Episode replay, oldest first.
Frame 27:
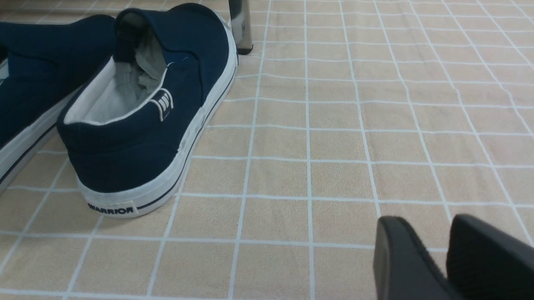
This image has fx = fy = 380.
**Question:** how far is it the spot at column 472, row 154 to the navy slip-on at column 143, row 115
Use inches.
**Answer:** 9.9 inches

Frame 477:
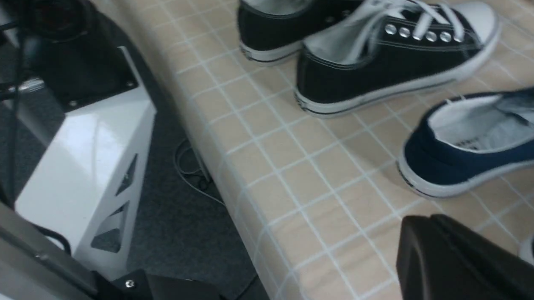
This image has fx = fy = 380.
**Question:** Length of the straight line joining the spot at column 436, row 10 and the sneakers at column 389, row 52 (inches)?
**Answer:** 3.4 inches

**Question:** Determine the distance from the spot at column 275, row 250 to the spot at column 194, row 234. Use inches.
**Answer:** 34.9 inches

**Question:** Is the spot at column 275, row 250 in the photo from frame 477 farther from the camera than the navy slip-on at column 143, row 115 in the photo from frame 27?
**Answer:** Yes

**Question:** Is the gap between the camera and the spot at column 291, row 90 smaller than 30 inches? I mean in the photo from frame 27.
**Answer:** Yes

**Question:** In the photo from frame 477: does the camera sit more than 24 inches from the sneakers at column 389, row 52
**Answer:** No

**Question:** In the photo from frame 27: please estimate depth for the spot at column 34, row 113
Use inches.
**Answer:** 12.0 inches

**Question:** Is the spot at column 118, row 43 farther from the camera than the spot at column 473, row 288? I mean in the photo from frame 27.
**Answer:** Yes

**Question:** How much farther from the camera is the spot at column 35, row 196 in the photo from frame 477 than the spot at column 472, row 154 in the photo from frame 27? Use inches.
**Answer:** 5.1 inches

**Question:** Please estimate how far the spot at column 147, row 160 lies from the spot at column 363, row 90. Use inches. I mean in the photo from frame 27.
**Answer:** 8.7 inches

